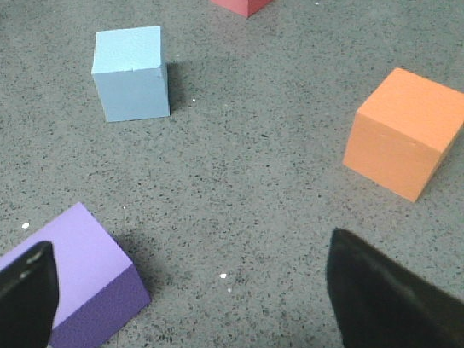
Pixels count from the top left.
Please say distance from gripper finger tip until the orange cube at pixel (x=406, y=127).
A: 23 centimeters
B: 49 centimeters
A
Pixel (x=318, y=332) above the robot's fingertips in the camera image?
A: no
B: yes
A
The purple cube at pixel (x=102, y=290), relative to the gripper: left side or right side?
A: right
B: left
B
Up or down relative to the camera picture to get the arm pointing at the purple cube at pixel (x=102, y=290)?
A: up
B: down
B
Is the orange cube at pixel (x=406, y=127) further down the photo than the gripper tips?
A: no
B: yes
A
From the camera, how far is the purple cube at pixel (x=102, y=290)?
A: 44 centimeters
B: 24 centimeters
B
